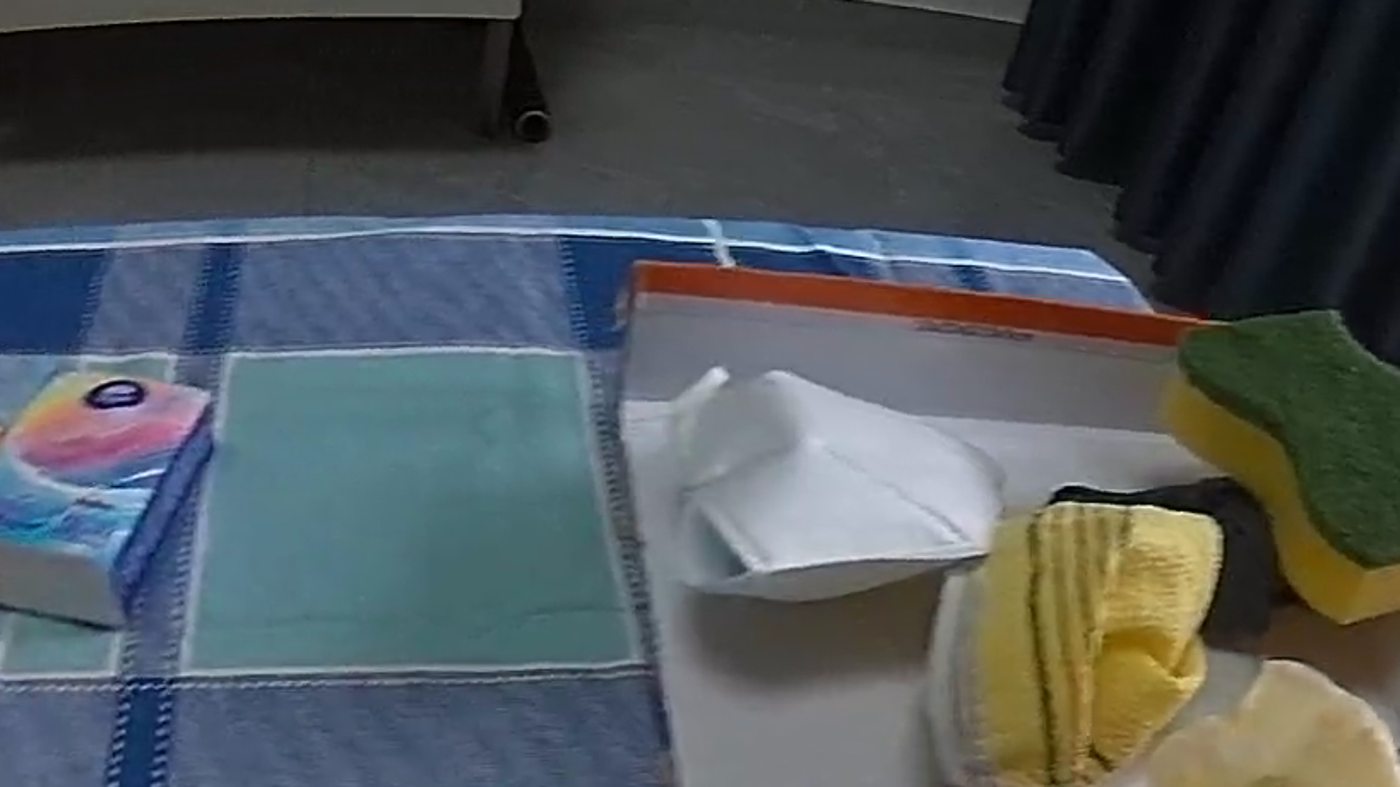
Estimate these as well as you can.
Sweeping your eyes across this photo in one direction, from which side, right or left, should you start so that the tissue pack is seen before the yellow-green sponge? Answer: left
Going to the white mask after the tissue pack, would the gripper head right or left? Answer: right
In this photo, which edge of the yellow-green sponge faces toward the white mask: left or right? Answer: left
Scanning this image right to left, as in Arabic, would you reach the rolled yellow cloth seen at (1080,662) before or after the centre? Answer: before
